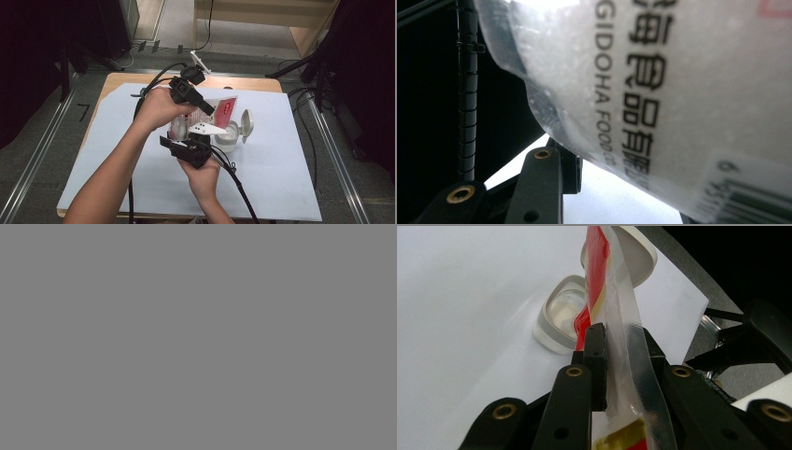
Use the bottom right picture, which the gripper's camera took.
distance camera to the surface at [671, 276]	0.448 m
the surface at [517, 344] distance to camera	0.294 m
the surface at [409, 311] distance from viewpoint	0.252 m
depth offset the surface at [726, 312] relative to the surface at [516, 354]	1.105 m
estimated 3D distance, the surface at [681, 284] to the surface at [726, 312]	1.183 m
extra depth of the surface at [689, 270] over the surface at [681, 284]	0.982 m
